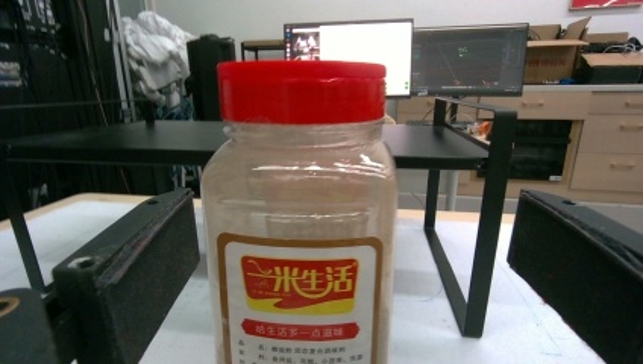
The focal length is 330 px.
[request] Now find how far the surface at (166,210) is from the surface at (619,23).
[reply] My estimate is 3.442 metres.
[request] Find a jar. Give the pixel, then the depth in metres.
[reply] (299,228), 0.103 metres
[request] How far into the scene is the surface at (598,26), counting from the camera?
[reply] Close to 2.450 metres.
